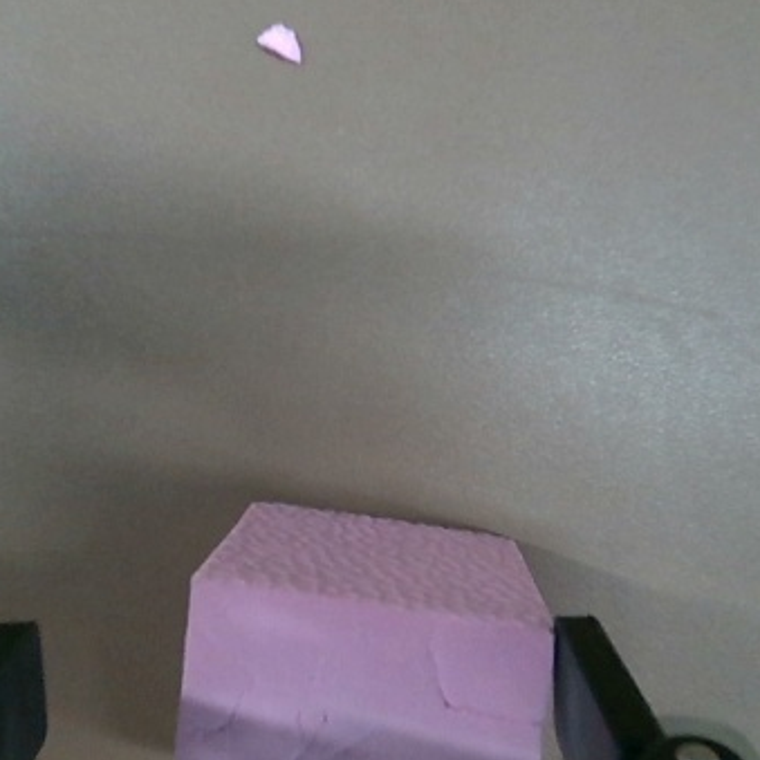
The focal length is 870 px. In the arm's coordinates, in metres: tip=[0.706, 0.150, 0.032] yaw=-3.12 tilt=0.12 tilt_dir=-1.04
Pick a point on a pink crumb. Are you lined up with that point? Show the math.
Pink crumb: at (279, 43)
Spot straight below the gripper: (300, 630)
Error right in the picture ≈ -0.006 m
Error up in the picture ≈ 0.121 m
Picture right, in the arm's axes = (cos(yaw), sin(yaw)) = (cos(-3.12), sin(-3.12)) = (-1.000, -0.022)
Picture up, in the arm's axes = (-sin(yaw), cos(yaw)) = (0.022, -1.000)
Move = error right × picture right + error up × picture up = -0.006 × (-1.000, -0.022) + 0.121 × (0.022, -1.000) = (0.009, -0.121) m
New position = tip + move = (0.706, 0.150) + (0.009, -0.121) = (0.715, 0.029) m
Length of the move = √(0.009² + (-0.121)²) = 0.121 m
Lined up (within 0.02 m)? 0.121 ≥ 0.02, so no
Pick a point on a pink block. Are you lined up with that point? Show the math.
Pink block: at (364, 671)
Spot straight below the gripper: (300, 630)
Error right in the picture ≈ 0.014 m
Error up in the picture ≈ 0.005 m (as if seen from straight overhead; perspective puts the point's pixel below the landing spot)
Picture right, in the arm's axes = (cos(yaw), sin(yaw)) = (cos(-3.12), sin(-3.12)) = (-1.000, -0.022)
Picture up, in the arm's axes = (-sin(yaw), cos(yaw)) = (0.022, -1.000)
Move = error right × picture right + error up × picture up = 0.014 × (-1.000, -0.022) + 0.005 × (0.022, -1.000) = (-0.014, -0.005) m
New position = tip + move = (0.706, 0.150) + (-0.014, -0.005) = (0.692, 0.145) m
Length of the move = √((-0.014)² + (-0.005)²) = 0.015 m
Lined up (within 0.02 m)? 0.015 < 0.02, so yes
